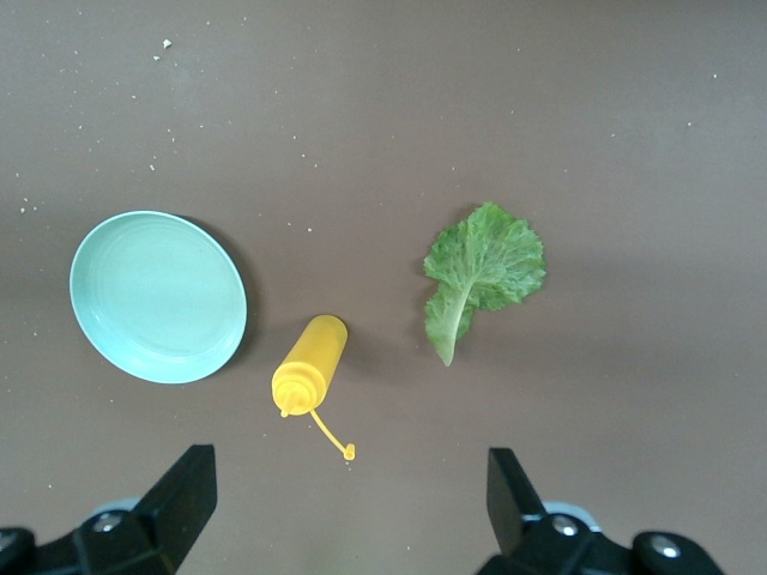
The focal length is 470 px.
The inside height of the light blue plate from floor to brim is 2.1 cm.
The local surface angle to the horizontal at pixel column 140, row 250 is 8°.
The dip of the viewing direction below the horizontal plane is 74°.
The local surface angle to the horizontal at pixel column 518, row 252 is 10°.
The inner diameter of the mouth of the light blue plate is 18.7 cm.
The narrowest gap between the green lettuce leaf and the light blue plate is 19.5 cm.
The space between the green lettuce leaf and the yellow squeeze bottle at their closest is 8.4 cm.
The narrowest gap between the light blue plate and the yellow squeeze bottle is 7.2 cm.
